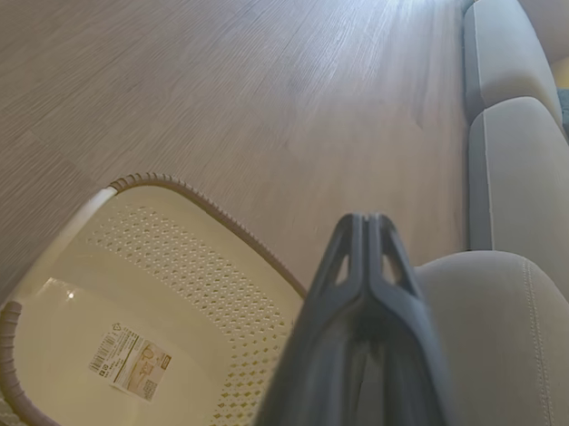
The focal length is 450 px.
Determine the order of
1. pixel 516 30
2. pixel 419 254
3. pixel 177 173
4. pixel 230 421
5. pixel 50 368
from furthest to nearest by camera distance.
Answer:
1. pixel 516 30
2. pixel 419 254
3. pixel 177 173
4. pixel 230 421
5. pixel 50 368

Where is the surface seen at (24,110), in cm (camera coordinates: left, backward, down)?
(28.6, -55.0, -11.7)

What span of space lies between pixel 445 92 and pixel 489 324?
4.538ft

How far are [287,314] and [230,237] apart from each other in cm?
12.5

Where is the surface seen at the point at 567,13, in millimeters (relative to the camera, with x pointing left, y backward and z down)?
(-1682, -2310, -1204)

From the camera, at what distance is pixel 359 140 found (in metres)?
1.097

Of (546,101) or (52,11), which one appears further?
(546,101)

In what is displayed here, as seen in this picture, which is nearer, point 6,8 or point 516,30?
point 6,8

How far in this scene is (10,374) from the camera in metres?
0.334

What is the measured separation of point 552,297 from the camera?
2.083 ft

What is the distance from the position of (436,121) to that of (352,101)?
1.901 feet

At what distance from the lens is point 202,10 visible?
32.41 inches

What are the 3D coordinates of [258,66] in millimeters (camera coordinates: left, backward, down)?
(52, -885, -289)

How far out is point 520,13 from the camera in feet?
7.178

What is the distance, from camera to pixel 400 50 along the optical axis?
5.000 ft

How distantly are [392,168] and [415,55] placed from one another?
69.7 cm

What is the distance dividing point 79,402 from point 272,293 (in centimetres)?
21.1

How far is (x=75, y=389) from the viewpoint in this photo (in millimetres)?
487

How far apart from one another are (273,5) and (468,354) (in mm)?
827

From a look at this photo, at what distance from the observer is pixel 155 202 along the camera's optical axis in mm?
476

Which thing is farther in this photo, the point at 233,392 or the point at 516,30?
the point at 516,30

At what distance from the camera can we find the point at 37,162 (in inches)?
21.30

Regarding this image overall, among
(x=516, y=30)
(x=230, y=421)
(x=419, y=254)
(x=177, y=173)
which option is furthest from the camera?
(x=516, y=30)
